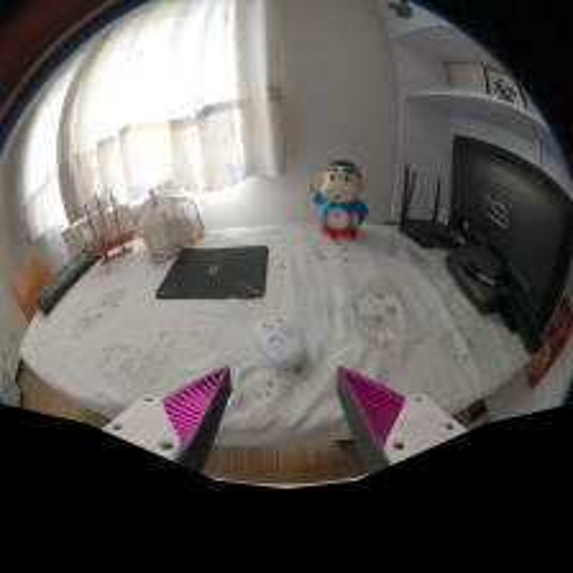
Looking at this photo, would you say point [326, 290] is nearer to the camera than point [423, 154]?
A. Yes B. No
A
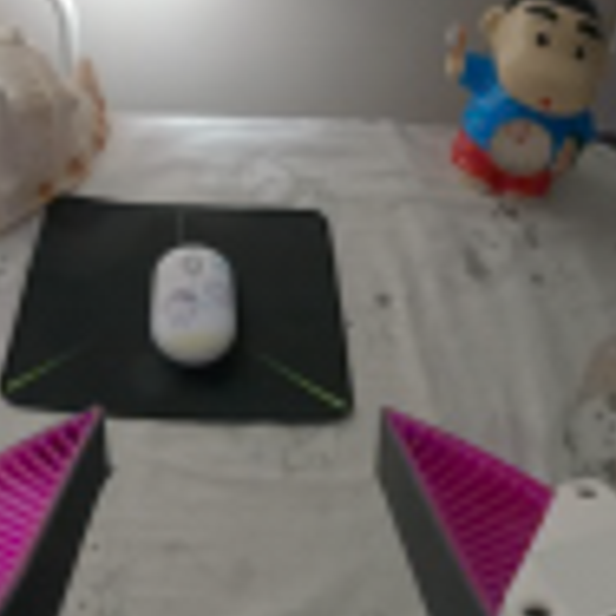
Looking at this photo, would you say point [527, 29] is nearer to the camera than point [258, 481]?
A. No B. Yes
A
